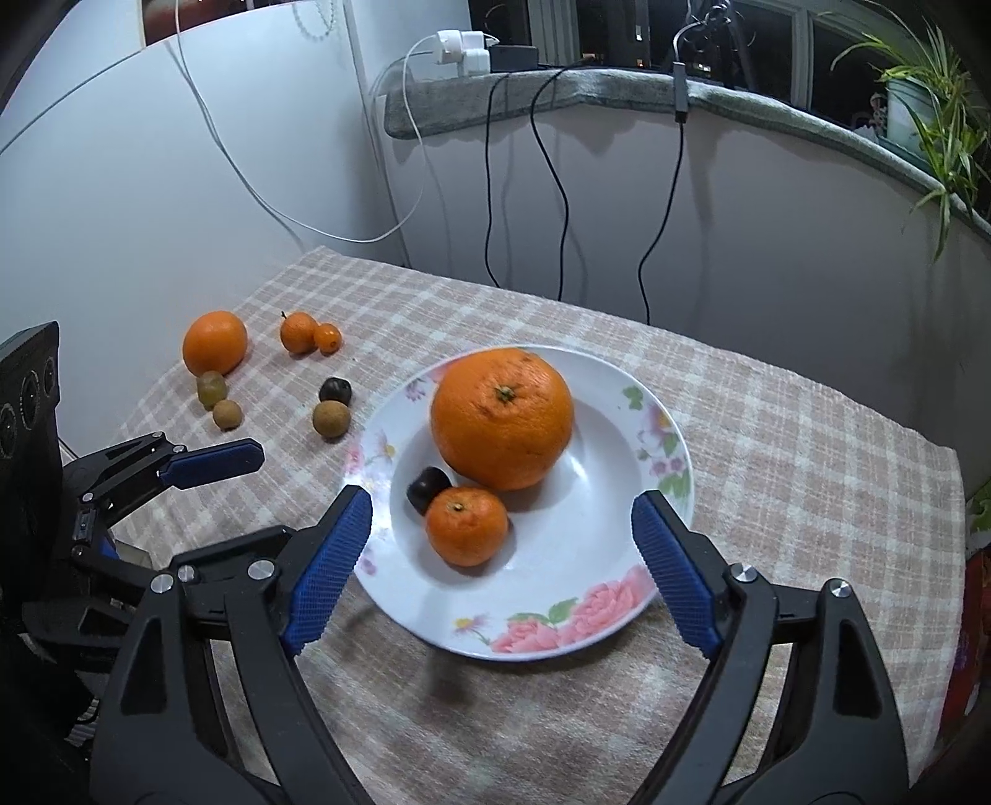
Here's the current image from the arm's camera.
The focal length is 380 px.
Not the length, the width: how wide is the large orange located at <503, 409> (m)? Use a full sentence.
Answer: For the large orange located at <503, 409>, the width is 0.069 meters.
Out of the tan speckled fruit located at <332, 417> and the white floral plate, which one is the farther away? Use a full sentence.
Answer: Comparing how far the tan speckled fruit located at <332, 417> and the white floral plate are from the camera, the farther is the tan speckled fruit.
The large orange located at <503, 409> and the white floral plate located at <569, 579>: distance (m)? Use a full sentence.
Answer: The Euclidean distance from the large orange located at <503, 409> to the white floral plate located at <569, 579> measures 0.085 meters.
